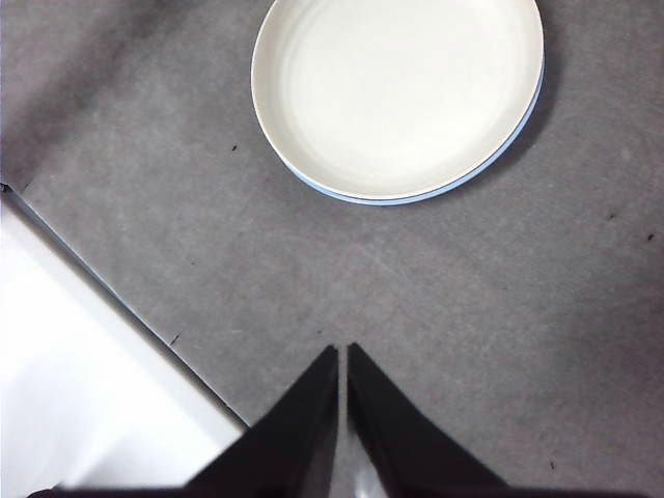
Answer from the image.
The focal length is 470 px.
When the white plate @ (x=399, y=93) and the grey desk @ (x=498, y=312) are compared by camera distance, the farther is the white plate.
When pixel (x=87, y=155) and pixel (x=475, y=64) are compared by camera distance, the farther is pixel (x=87, y=155).
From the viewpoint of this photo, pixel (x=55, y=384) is 14.8 inches away.
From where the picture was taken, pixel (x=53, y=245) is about 16.2 inches away.
